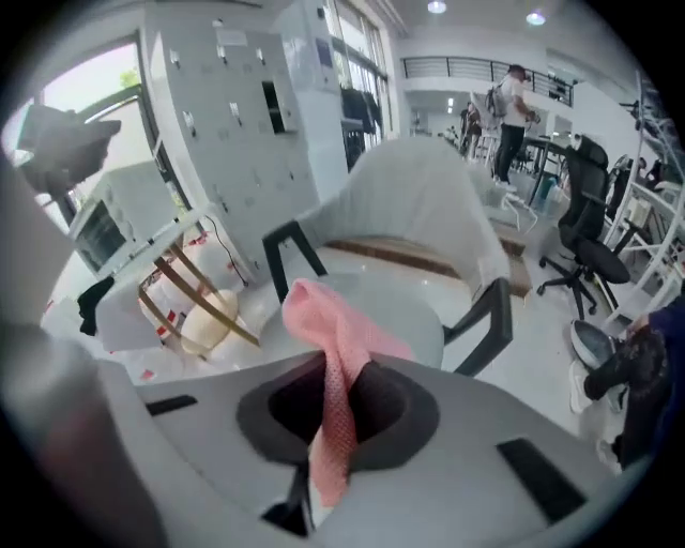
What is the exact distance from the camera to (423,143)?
0.298 metres

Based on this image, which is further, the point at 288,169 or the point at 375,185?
the point at 288,169

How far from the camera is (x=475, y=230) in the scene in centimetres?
25.1

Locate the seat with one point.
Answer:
(401,311)

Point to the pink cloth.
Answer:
(334,344)

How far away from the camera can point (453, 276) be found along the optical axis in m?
0.951

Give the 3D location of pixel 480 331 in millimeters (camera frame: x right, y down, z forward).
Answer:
(741, 322, 686)

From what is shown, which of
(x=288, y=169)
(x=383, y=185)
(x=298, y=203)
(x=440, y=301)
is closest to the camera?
(x=383, y=185)

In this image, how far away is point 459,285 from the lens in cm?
90.8

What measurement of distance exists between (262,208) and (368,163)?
0.912m

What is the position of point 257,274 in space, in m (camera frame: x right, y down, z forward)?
(-0.633, 0.022, 1.123)

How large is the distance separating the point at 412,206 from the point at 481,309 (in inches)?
11.24

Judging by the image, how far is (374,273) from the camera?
3.653 feet

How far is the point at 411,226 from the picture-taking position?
1.327 feet

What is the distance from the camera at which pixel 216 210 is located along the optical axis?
0.767 metres

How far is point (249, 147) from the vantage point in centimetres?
78.9

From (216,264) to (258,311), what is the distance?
47.2 centimetres

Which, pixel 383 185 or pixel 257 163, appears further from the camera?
pixel 257 163

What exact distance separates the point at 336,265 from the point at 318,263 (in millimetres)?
703
